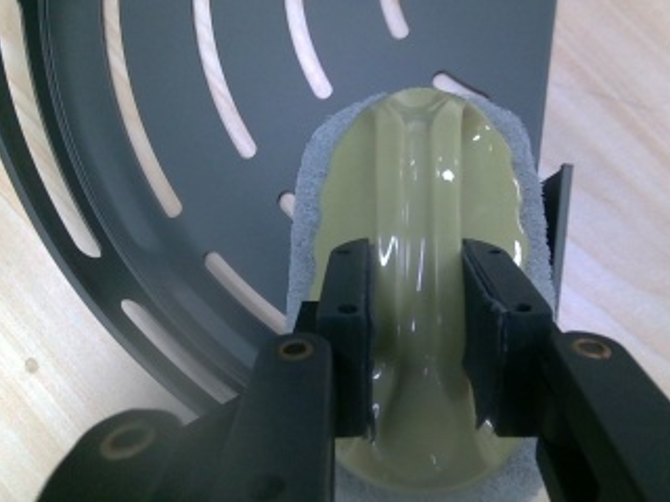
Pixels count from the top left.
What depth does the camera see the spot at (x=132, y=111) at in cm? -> About 20.2 cm.
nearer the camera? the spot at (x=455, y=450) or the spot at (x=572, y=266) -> The spot at (x=455, y=450).
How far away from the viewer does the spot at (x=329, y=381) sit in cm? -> About 6.6 cm.
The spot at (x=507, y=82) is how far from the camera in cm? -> About 18.1 cm.
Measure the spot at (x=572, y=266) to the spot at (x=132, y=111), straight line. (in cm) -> About 19.6 cm.
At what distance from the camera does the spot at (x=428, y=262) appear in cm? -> About 9.3 cm.
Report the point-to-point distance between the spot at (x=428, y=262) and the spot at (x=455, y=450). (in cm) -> About 4.0 cm.
